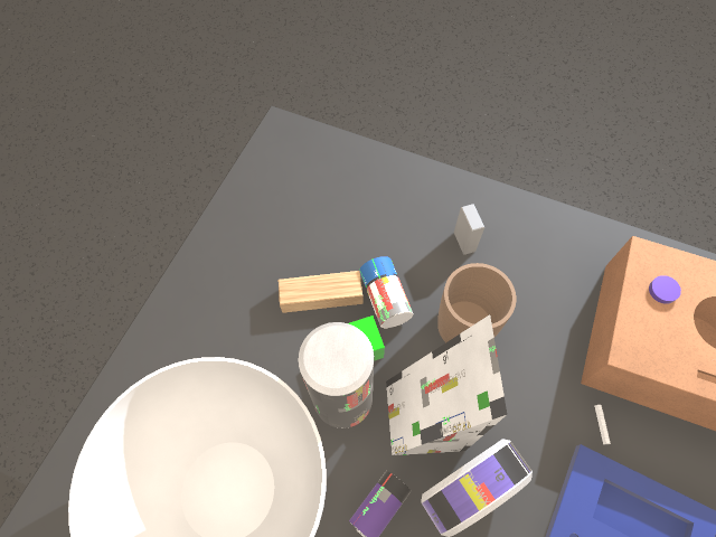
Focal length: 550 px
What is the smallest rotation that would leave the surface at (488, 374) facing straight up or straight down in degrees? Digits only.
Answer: 68
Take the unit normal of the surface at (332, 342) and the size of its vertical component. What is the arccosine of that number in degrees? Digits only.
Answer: 0
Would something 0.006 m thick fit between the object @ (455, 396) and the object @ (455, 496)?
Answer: Yes.
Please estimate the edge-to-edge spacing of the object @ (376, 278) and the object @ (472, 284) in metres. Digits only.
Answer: 0.023
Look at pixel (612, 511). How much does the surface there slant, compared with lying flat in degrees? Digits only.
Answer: 0
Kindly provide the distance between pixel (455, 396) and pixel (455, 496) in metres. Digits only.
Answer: 0.071
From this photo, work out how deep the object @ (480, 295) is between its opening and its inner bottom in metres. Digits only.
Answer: 0.072
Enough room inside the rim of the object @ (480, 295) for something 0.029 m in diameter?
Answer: Yes.
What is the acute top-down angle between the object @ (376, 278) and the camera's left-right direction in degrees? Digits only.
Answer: 71
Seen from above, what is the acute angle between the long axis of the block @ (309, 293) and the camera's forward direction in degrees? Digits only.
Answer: 85
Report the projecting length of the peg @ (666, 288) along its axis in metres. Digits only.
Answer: 0.006
